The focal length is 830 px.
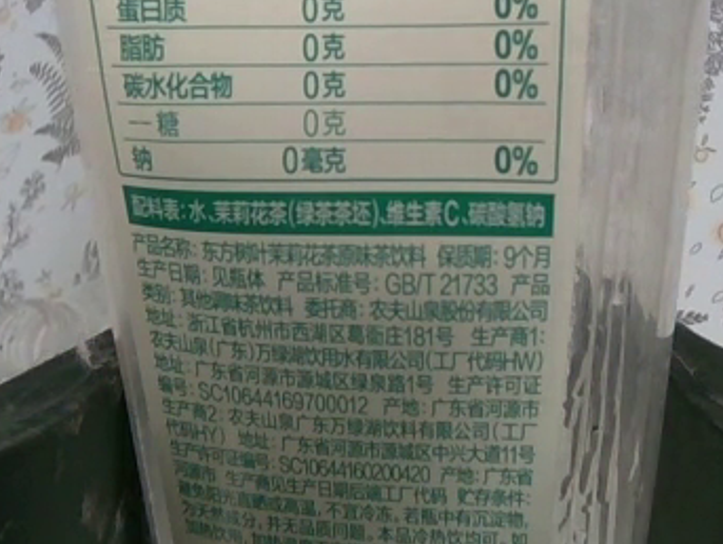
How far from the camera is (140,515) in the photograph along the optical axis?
0.102 m

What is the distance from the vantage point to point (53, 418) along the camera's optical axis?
85mm

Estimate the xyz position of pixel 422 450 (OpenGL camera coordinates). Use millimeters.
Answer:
(6, -17, -80)

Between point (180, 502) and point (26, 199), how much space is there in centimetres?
43.9

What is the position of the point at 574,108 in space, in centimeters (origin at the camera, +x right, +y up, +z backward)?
(1.7, 1.3, -6.6)

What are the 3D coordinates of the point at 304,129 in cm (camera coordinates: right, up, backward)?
(-0.5, 1.2, -6.9)

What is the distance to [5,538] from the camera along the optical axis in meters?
0.071

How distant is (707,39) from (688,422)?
0.318 meters

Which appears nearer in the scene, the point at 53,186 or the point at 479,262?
the point at 479,262

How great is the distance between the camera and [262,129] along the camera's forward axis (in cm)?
7.0

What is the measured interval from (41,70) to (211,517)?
0.476 metres

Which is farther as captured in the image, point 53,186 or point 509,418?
point 53,186

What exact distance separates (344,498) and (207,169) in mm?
35

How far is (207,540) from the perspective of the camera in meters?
0.091

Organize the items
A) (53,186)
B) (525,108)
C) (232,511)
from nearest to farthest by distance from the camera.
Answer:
(525,108) < (232,511) < (53,186)

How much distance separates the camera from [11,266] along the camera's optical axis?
1.576ft

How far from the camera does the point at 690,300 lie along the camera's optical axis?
34.1 cm

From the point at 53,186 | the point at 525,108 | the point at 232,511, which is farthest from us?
the point at 53,186

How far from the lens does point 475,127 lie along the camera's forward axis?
0.067 metres

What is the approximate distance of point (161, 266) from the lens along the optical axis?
0.252ft

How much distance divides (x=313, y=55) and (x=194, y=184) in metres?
0.016
